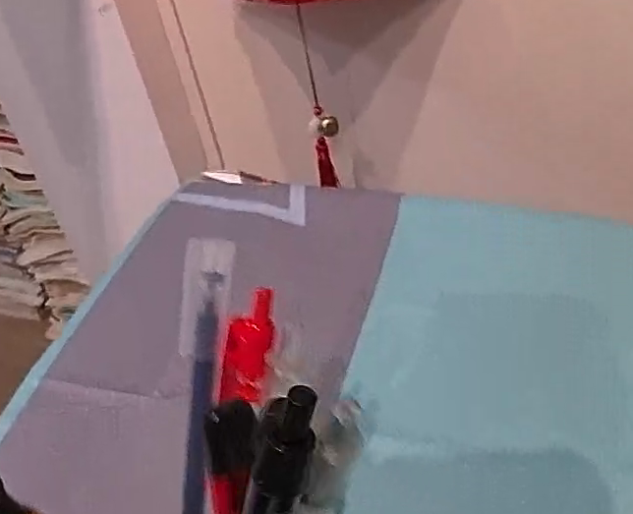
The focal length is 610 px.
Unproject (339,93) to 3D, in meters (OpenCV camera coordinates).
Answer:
(0.026, -0.169, 0.609)

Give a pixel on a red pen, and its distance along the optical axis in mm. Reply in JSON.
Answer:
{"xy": [242, 353], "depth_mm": 156}

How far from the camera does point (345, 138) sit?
2.108 feet

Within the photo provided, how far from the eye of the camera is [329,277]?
0.349 m

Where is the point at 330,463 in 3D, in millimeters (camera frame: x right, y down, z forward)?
(7, 89, 252)

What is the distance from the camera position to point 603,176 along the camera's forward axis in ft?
1.816

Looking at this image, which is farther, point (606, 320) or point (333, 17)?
point (333, 17)

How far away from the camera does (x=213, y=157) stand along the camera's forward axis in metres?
0.721

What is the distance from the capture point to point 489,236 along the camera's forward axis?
35.9cm

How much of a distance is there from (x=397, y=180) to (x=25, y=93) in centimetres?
44.5

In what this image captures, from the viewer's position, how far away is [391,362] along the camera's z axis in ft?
0.960

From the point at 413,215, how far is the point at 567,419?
17.1 centimetres

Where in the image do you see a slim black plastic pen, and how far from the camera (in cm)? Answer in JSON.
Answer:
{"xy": [279, 470], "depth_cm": 11.1}

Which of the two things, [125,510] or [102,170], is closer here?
[125,510]

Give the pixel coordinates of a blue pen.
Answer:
(197,412)

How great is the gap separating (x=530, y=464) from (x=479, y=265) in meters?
0.130

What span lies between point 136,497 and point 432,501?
0.436ft

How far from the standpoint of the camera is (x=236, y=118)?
67.4 cm

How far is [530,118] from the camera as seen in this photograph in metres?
0.549

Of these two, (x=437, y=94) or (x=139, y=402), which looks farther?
(x=437, y=94)
